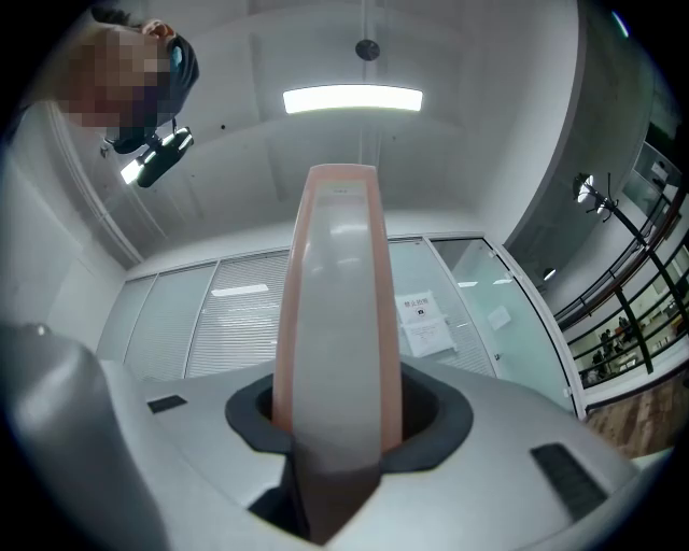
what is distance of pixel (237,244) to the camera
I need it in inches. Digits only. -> 61.0
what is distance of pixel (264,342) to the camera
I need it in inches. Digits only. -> 37.0
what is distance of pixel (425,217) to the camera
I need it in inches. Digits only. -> 71.3
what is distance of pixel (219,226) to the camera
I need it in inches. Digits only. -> 72.0
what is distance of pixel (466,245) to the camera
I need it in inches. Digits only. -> 63.0
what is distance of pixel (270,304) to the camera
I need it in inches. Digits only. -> 44.2
